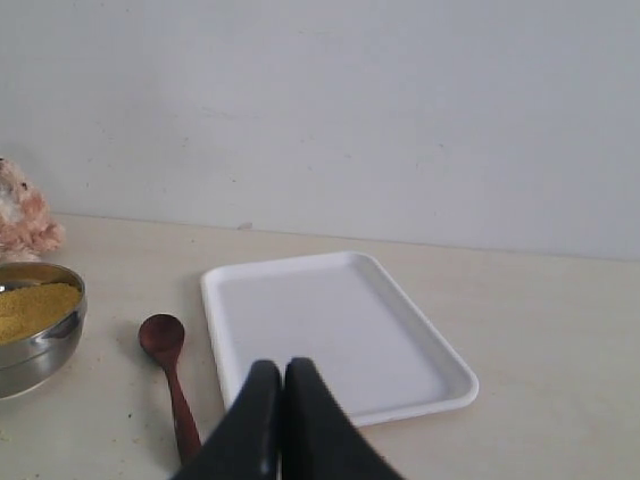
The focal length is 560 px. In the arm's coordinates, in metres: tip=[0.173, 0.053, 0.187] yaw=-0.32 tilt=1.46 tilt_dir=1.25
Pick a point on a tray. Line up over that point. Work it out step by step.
Tray: pixel (332, 309)
Going straight down, the gripper lands: below the picture
Offset right in the picture ≈ 0.044 m
Offset up in the picture ≈ 0.379 m
Picture right, in the arm's axes = (cos(yaw), sin(yaw)) = (cos(-0.32), sin(-0.32)) = (0.949, -0.315)
Picture up, in the arm's axes = (-sin(yaw), cos(yaw)) = (0.315, 0.949)
Move = offset right × picture right + offset up × picture up = 0.044 × (0.949, -0.315) + 0.379 × (0.315, 0.949) = (0.161, 0.346) m
Goal = tip + move = (0.173, 0.053) + (0.161, 0.346) = (0.334, 0.399) m
Distance to move = √(0.161² + 0.346²) = 0.382 m
Lined up to begin with (within 0.02 m)? 0.382 ≥ 0.02, so no
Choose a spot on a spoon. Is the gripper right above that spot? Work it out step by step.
Spoon: pixel (160, 334)
Going straight down, the gripper lands: below the picture
Offset right in the picture ≈ -0.114 m
Offset up in the picture ≈ 0.321 m
Picture right, in the arm's axes = (cos(yaw), sin(yaw)) = (cos(-0.32), sin(-0.32)) = (0.949, -0.315)
Picture up, in the arm's axes = (-sin(yaw), cos(yaw)) = (0.315, 0.949)
Move = offset right × picture right + offset up × picture up = -0.114 × (0.949, -0.315) + 0.321 × (0.315, 0.949) = (-0.007, 0.341) m
Goal = tip + move = (0.173, 0.053) + (-0.007, 0.341) = (0.166, 0.394) m
Distance to move = √((-0.007)² + 0.341²) = 0.341 m
Lined up (within 0.02 m)? 0.341 ≥ 0.02, so no
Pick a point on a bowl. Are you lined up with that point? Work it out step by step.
Bowl: pixel (5, 370)
Going straight down, the gripper lands: below the picture
Offset right in the picture ≈ -0.203 m
Offset up in the picture ≈ 0.232 m
Picture right, in the arm's axes = (cos(yaw), sin(yaw)) = (cos(-0.32), sin(-0.32)) = (0.949, -0.315)
Picture up, in the arm's axes = (-sin(yaw), cos(yaw)) = (0.315, 0.949)
Move = offset right × picture right + offset up × picture up = -0.203 × (0.949, -0.315) + 0.232 × (0.315, 0.949) = (-0.120, 0.284) m
Goal = tip + move = (0.173, 0.053) + (-0.120, 0.284) = (0.053, 0.337) m
Distance to move = √((-0.120)² + 0.284²) = 0.308 m
Lined up (within 0.02 m)? 0.308 ≥ 0.02, so no
